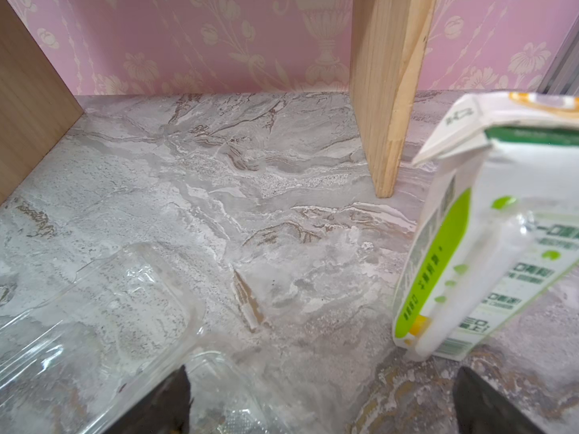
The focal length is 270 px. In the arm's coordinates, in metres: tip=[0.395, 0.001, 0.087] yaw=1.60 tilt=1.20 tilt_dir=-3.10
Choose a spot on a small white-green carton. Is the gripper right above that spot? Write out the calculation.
Small white-green carton: at (554, 171)
Going straight down, the gripper lands at: (322, 423)
Offset right in the picture ≈ 0.058 m
Offset up in the picture ≈ 0.025 m
Picture right, in the arm's axes = (cos(yaw), sin(yaw)) = (cos(1.60), sin(1.60)) = (-0.029, 1.000)
Picture up, in the arm's axes = (-sin(yaw), cos(yaw)) = (-1.000, -0.029)
Move = offset right × picture right + offset up × picture up = 0.058 × (-0.029, 1.000) + 0.025 × (-1.000, -0.029) = (-0.027, 0.057) m
Goal = tip + move = (0.395, 0.001) + (-0.027, 0.057) = (0.368, 0.058) m
Length of the move = √((-0.027)² + 0.057²) = 0.063 m
Lined up (within 0.02 m)? 0.063 ≥ 0.02, so no
